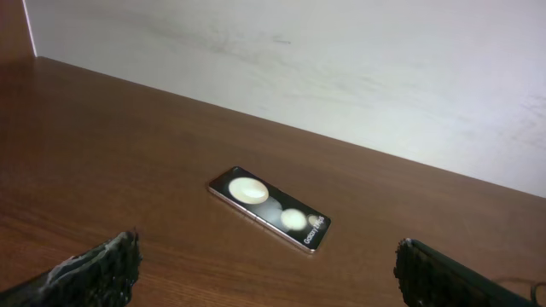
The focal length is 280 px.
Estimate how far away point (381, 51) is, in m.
0.534
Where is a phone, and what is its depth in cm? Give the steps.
Position in the image: (285, 216)
Endpoints: (219, 176), (323, 238)
Apparent size = √((323 − 219)² + (238 − 176)²) = 121 px
True size ≈ 16.4 cm
Depth = focal length × true size ÷ apparent size = 280 × 16.4 ÷ 121 = 38.0 cm
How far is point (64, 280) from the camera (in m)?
0.064
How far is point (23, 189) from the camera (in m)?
0.299
